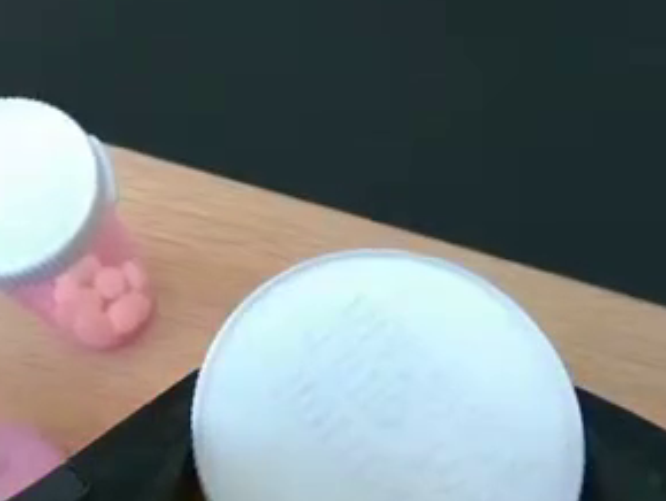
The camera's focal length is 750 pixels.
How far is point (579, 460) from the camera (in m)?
0.08
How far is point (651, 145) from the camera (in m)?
0.22
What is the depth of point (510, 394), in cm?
8.9
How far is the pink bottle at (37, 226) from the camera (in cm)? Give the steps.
Actual size ≈ 2.4 cm
Edge pixels: (2, 291), (88, 137)
Size in the image = √((88 − 2)² + (291 − 137)²) = 176 px
Distance from the camera = focal length × actual size ÷ size in the image = 750 × 2.4 ÷ 176 = 10.2 cm
